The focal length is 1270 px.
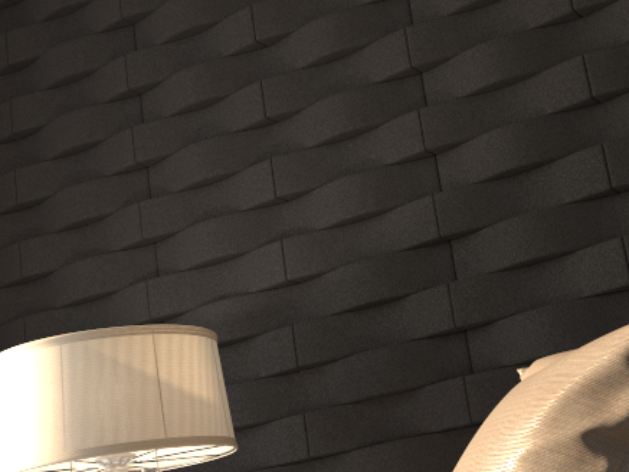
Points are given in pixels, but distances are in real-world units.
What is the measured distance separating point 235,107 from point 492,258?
2.63 feet

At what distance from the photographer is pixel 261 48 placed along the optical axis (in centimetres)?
312

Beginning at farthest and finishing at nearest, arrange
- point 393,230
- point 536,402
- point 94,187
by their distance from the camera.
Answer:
point 94,187
point 393,230
point 536,402

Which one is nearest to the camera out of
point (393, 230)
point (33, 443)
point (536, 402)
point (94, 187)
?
point (536, 402)

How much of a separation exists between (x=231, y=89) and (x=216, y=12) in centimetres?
21

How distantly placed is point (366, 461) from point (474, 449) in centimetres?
124

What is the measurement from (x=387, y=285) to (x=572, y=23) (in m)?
0.70

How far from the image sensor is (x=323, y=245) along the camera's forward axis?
2908mm

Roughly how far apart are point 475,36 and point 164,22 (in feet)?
2.90

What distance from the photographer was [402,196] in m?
2.82

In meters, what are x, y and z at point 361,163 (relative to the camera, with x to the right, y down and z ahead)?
(0.11, -0.17, 2.91)

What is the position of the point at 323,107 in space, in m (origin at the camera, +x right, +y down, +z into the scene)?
(0.02, -0.30, 2.94)

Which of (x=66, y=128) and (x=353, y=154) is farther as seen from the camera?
(x=66, y=128)

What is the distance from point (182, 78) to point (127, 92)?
0.63 feet

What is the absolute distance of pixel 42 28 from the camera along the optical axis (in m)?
3.51

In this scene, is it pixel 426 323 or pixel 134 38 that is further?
pixel 134 38

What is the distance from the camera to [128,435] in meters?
2.31

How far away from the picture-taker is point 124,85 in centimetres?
328

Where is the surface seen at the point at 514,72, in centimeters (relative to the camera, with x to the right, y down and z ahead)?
(43, -35, 268)

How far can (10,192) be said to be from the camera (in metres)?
3.45

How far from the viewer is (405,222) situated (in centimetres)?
280

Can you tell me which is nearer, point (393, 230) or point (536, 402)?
point (536, 402)

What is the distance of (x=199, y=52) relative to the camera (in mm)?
3216
